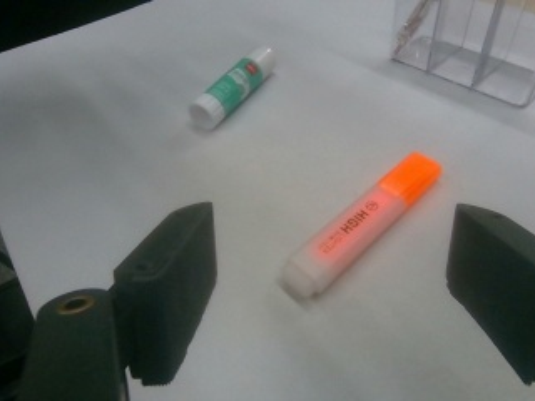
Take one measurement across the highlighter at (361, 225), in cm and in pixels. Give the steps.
True size ≈ 2.2 cm
Edge pixels: (347, 210), (374, 239)
Size in the image = sqrt((374 - 347)^2 + (239 - 210)^2) = 40 px
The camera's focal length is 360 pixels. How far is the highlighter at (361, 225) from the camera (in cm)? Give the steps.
Distance from the camera = focal length * true size / size in the image = 360 * 2.2 / 40 = 19.8 cm
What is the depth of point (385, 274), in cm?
19.6
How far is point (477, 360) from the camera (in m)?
0.164
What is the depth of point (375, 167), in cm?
24.9
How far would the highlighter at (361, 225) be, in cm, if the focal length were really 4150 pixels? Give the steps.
Distance from the camera = focal length * true size / size in the image = 4150 * 2.2 / 40 = 228.2 cm
